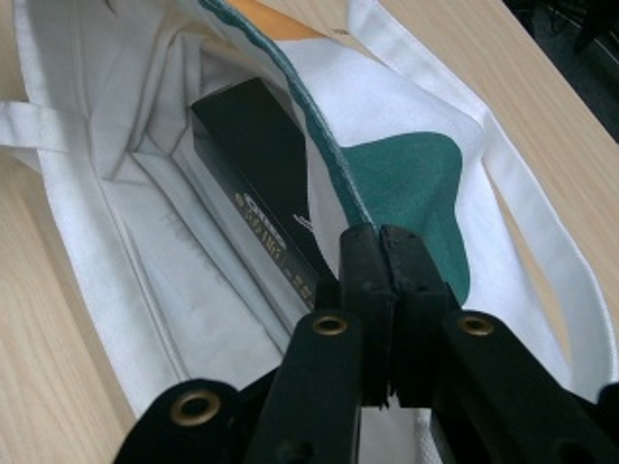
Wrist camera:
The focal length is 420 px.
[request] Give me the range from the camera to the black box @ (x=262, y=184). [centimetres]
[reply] The camera is separated from the black box @ (x=262, y=184) by 24.1 cm.
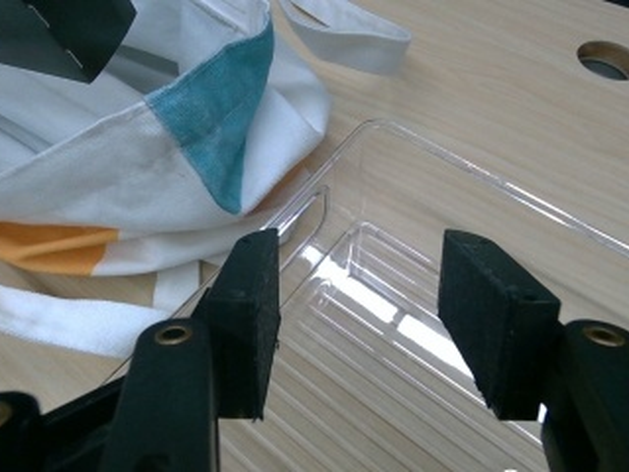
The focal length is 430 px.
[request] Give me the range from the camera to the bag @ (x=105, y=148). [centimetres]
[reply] The camera is separated from the bag @ (x=105, y=148) by 16.2 cm.
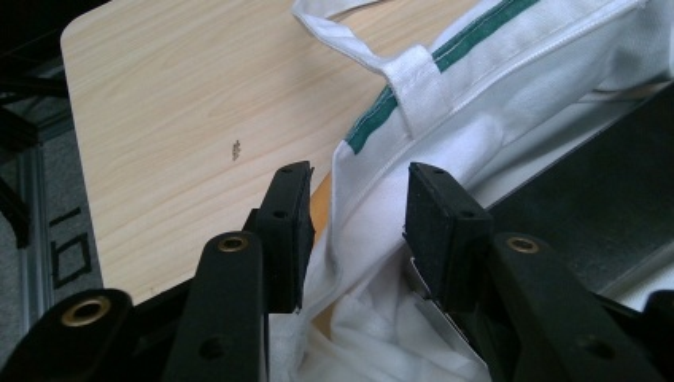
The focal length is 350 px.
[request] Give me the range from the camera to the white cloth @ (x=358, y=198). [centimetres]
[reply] The camera is separated from the white cloth @ (x=358, y=198) by 15.1 cm.
